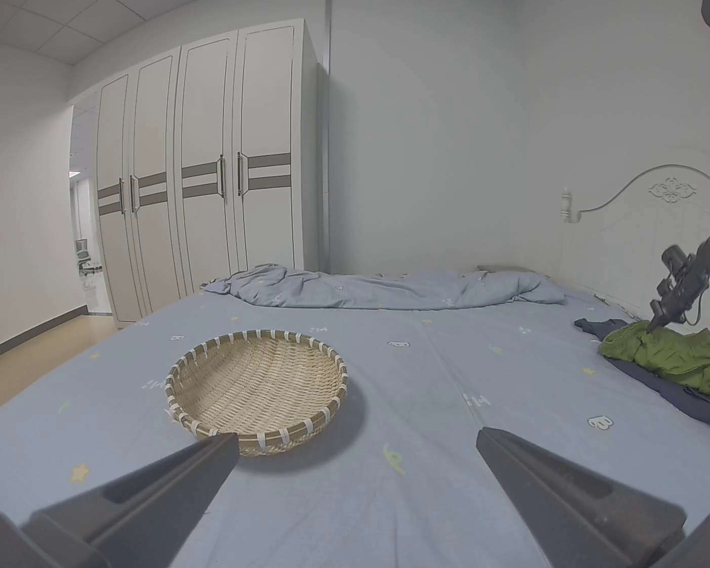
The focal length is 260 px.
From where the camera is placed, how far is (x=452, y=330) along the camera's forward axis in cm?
71.1

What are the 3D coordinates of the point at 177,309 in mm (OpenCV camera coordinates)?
(-684, 84, 892)

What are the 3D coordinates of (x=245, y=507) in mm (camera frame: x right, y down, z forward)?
(-122, 241, 213)

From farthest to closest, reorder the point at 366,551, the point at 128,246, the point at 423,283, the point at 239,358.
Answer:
the point at 128,246
the point at 423,283
the point at 239,358
the point at 366,551

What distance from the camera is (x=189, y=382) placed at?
1.203 ft

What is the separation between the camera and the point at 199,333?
2.222 feet

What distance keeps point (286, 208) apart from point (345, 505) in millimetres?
1370

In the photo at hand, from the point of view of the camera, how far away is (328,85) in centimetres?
165.7

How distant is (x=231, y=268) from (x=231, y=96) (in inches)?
39.08

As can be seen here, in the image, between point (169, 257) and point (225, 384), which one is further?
point (169, 257)

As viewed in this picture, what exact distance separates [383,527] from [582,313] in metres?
1.104

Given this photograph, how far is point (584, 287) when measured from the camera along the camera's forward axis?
1147 mm

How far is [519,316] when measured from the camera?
815mm

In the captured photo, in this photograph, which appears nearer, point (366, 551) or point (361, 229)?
point (366, 551)

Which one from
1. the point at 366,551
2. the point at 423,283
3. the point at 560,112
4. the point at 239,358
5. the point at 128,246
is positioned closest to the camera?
the point at 366,551

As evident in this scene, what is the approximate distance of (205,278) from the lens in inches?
58.28

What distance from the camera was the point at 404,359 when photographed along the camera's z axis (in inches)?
21.67

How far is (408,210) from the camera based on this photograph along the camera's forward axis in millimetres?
1861

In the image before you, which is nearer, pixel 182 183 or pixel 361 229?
pixel 182 183

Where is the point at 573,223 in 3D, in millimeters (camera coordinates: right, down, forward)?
(1249, -377, 1234)

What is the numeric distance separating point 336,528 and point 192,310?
3.005 feet

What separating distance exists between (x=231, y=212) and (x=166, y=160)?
0.561m

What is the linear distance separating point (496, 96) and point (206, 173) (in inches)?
81.54
